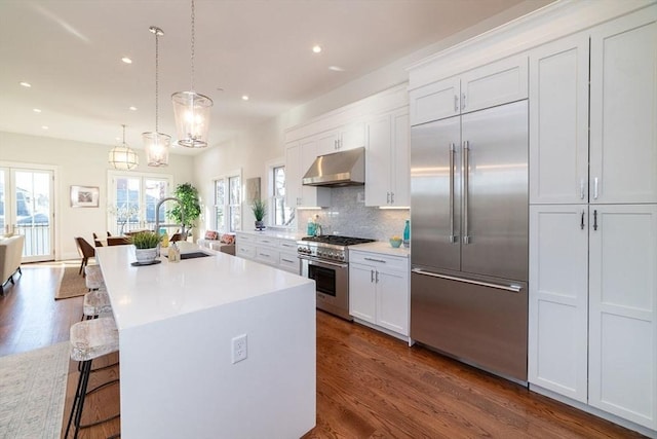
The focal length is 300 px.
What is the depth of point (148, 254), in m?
2.29
